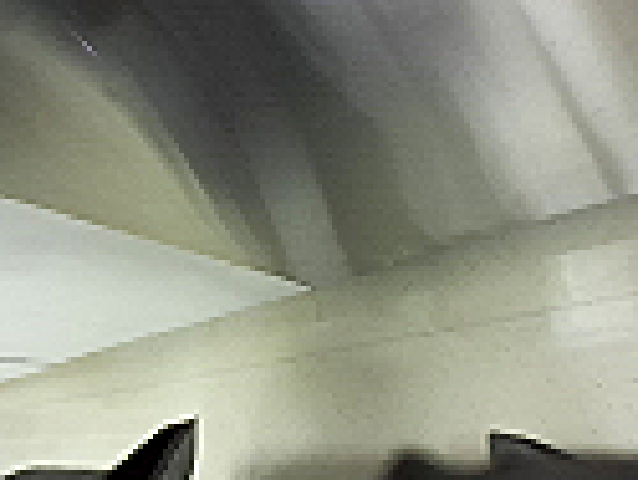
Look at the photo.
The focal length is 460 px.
Operator: Point x=512, y=411 is how far from the camera? Tell me briefly.
Robot: 70.6 cm, roughly.
Operator: What is the distance between the camera and point x=385, y=273? Tell me briefly.
Robot: About 87.2 cm.
Operator: Point x=467, y=446 or point x=313, y=431: which one is nearer the camera? Answer in a sentence.
Robot: The closer one is point x=467, y=446.
